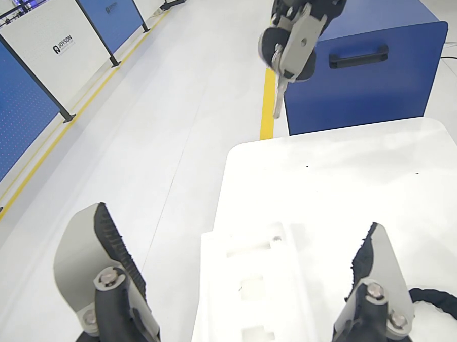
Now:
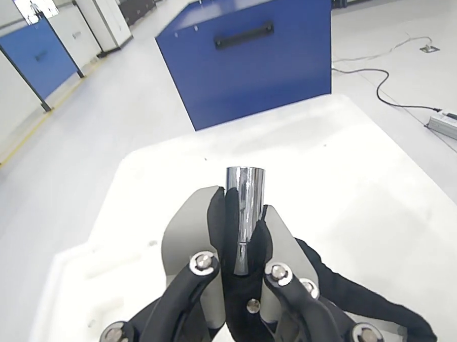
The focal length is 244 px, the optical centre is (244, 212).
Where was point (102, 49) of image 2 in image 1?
[166, 1]
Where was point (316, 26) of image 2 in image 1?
[427, 55]
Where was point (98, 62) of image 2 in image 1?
[162, 15]
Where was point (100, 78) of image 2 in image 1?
[165, 33]
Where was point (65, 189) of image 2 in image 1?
[139, 149]
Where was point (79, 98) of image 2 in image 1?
[145, 54]
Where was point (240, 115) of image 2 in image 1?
[333, 122]
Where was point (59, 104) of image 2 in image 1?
[125, 59]
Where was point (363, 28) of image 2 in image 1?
[454, 5]
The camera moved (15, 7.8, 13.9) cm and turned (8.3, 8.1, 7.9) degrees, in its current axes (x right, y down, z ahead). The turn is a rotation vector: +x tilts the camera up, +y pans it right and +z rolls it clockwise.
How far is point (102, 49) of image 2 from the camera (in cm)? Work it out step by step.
Same point in image 1: (166, 1)
Lens distortion: too large to triangulate
Depth by eye ~ 508.0 cm
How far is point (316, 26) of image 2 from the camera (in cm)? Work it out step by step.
Same point in image 1: (427, 55)
Lens distortion: too large to triangulate
Depth by eye ~ 55.3 cm
